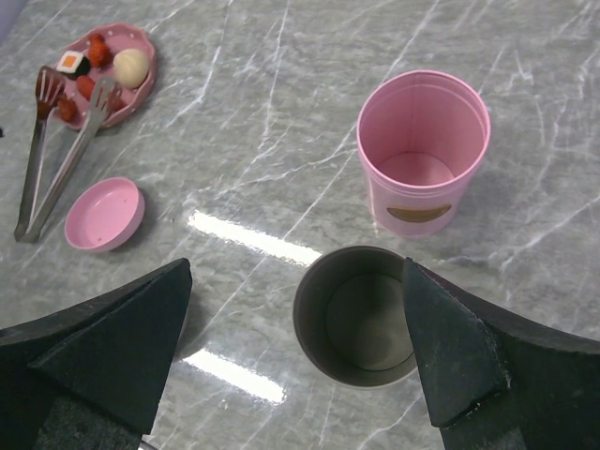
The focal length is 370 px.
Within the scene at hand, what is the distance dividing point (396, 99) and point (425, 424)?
0.32m

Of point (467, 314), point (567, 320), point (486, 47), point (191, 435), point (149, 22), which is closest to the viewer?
point (467, 314)

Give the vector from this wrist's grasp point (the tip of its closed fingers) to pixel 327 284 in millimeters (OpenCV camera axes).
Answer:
(25, 41, 210)

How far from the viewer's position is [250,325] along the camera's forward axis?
43.7cm

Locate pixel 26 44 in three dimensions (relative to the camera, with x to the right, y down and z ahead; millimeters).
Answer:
(-521, -332, 680)

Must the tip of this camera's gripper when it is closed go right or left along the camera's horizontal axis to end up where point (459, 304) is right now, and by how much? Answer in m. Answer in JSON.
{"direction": "right", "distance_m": 0.045}

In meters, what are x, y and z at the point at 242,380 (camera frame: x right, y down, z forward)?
(-0.074, 0.180, 0.422)

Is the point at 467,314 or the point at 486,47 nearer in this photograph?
the point at 467,314

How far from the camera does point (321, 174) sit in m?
0.47

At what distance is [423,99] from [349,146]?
0.482 ft

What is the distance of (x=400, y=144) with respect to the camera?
1.391ft

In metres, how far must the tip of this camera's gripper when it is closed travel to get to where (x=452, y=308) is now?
0.07

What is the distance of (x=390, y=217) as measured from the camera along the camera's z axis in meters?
0.38

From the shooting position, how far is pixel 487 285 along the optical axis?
0.39 metres

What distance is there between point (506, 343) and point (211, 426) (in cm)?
42.8

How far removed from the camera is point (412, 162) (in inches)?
17.44

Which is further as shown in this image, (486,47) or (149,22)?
(149,22)

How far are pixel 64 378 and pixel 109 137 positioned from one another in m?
0.58

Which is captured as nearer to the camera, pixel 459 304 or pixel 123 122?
pixel 459 304

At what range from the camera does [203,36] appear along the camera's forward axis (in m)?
0.59

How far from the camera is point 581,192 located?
39.9cm

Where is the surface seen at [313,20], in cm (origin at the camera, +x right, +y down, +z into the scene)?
(1.0, -30.2, 54.6)

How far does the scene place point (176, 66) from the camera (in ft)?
1.91

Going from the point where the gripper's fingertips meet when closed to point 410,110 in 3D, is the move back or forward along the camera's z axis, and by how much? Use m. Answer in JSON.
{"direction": "forward", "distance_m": 0.209}

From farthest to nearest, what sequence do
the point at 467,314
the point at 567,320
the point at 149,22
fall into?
the point at 149,22
the point at 567,320
the point at 467,314

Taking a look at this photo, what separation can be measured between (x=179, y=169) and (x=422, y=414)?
43.1 cm

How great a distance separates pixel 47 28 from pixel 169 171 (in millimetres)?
433
